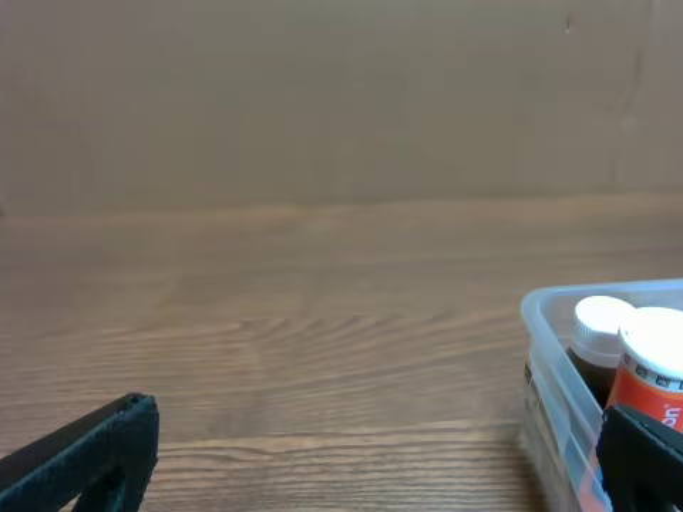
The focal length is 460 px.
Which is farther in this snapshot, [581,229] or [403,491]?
[581,229]

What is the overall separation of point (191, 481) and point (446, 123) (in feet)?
1.56

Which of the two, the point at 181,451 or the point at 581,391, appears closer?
the point at 581,391

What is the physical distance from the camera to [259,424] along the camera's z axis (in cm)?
30.8

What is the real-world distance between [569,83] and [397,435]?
1.601 ft

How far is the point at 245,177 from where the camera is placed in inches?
23.91

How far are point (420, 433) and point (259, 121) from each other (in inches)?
16.66

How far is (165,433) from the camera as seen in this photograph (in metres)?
0.31

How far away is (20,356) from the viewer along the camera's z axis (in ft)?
1.26

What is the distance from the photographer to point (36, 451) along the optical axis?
71 millimetres

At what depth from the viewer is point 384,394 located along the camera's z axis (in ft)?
1.06

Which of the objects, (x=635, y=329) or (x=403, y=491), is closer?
(x=635, y=329)

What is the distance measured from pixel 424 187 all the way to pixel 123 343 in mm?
401

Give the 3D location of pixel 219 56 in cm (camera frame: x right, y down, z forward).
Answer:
(-13.8, -22.9, 54.1)

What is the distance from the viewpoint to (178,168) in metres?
0.60

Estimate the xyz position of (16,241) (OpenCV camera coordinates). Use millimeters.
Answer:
(-377, -17, 567)

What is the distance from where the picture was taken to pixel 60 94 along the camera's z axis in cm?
56.1

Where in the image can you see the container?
[545, 373]
